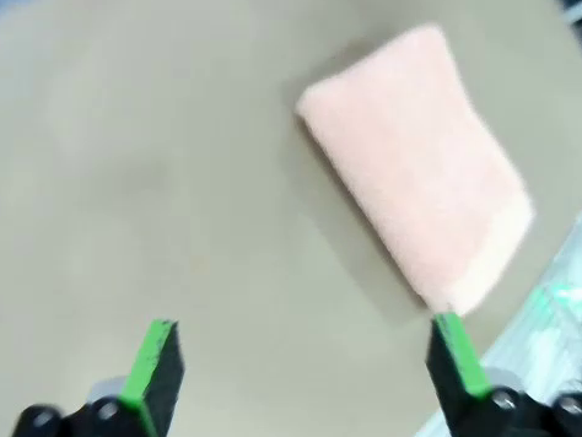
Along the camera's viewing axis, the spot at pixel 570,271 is 77.3 centimetres out.
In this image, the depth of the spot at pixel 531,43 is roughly 62.7 centimetres.
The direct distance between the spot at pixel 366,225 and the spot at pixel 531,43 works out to 47.4 centimetres.
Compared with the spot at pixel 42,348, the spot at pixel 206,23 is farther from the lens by 9.7 centimetres.
